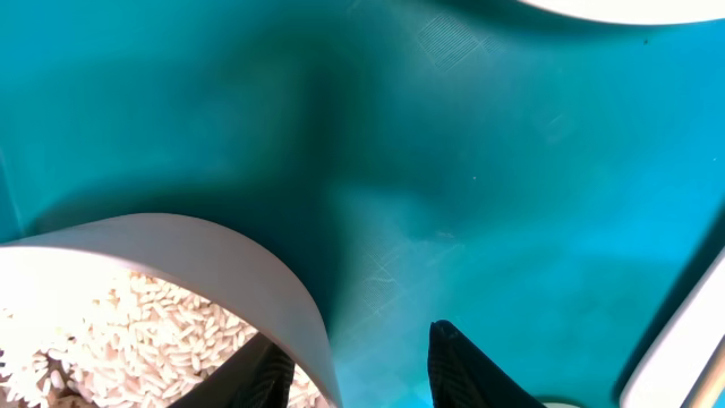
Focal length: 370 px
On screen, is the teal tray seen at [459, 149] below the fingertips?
no
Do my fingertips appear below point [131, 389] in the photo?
no
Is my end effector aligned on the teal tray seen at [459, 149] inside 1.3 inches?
no
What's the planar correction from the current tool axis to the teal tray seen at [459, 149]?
1.2 inches right, 1.5 inches up
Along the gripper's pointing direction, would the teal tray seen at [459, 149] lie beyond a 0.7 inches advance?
yes
